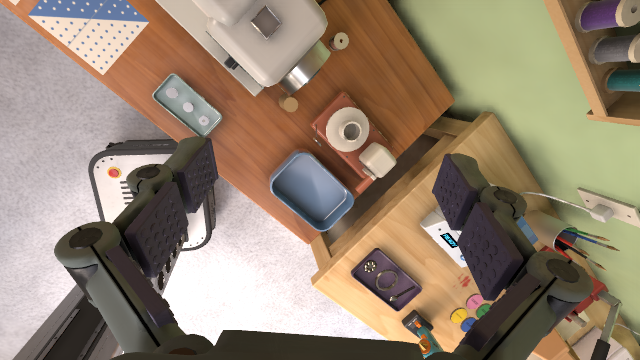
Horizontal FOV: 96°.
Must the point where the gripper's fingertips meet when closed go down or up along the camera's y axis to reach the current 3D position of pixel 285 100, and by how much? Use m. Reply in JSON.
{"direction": "up", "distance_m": 0.151}

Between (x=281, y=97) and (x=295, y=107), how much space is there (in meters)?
0.061

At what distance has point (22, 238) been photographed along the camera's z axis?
1.346 meters

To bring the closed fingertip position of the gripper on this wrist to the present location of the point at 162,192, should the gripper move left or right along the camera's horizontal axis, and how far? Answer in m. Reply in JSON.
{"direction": "left", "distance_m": 0.057}

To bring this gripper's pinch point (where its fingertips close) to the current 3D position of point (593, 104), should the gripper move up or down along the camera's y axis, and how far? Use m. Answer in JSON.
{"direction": "up", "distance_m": 0.092}

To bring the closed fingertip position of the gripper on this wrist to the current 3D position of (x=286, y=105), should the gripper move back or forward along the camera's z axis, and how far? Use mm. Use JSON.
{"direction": "forward", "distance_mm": 444}

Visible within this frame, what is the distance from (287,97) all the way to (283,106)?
0.020 metres

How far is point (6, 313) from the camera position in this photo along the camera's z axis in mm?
1444

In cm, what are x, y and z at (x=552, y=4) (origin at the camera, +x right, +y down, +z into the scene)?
(25.9, -19.5, 32.3)

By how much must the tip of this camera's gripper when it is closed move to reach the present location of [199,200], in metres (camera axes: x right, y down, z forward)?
(-0.055, 0.016, -0.014)

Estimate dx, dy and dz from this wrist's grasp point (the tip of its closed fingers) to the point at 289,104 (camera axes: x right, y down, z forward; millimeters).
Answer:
(-64, -144, 445)

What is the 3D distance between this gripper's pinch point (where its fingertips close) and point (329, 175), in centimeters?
60.1

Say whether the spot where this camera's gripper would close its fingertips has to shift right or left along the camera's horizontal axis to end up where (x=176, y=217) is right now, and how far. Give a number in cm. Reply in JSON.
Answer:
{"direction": "left", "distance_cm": 5.6}

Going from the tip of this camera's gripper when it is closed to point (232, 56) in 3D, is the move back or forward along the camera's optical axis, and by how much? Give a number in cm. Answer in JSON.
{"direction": "forward", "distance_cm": 24.5}

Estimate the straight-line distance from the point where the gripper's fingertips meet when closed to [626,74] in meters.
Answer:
0.438

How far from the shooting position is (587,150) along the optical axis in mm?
552

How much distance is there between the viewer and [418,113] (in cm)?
74.4

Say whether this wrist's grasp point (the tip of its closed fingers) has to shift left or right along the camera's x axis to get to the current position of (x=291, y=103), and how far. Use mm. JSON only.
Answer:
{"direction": "left", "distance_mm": 60}

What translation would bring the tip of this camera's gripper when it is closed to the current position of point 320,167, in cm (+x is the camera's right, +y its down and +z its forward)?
(-0.2, -2.4, 58.9)

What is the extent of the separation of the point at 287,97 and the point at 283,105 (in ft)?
0.063
